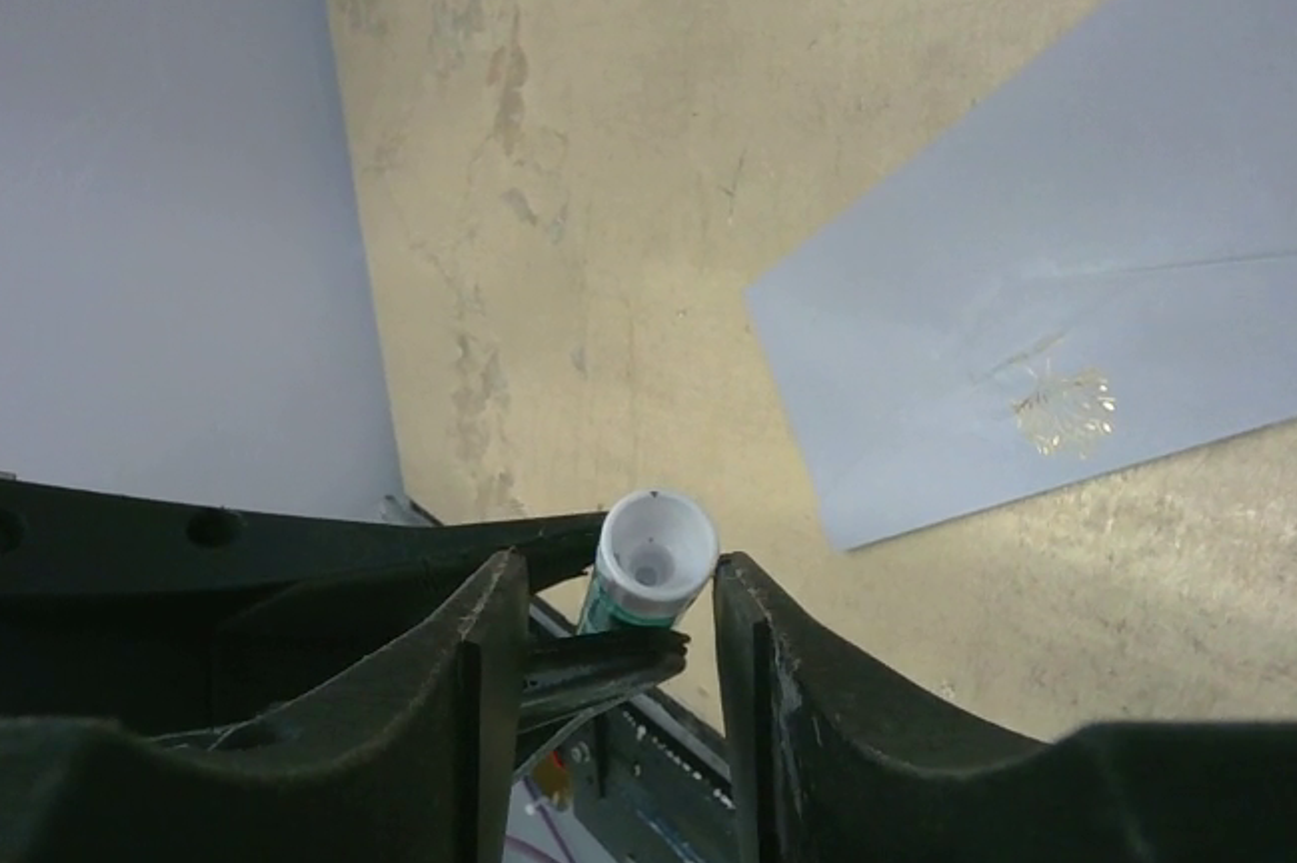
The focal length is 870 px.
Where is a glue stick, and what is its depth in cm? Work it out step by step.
Position in the image: (658, 548)
Endpoints: (639, 625), (673, 492)
Size in the image = √((673 − 639)² + (625 − 492)²) = 137 px
Actual size ≈ 2.4 cm
Depth = focal length × actual size / size in the image = 870 × 2.4 / 137 = 15.2 cm
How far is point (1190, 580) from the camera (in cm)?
23.1
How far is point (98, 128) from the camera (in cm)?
63.2
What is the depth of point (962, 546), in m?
0.291
